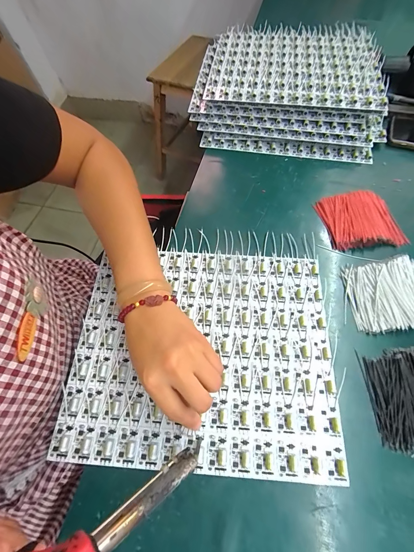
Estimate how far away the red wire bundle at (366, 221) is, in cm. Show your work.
Endpoints: (314, 205), (408, 242)
Real size ≈ 14.6 cm
Apparent size = √((408 − 314)² + (242 − 205)²) = 101 px
Focal length ≈ 260 px
Distance from the camera = focal length × real size ÷ apparent size = 260 × 14.6 ÷ 101 = 37.6 cm
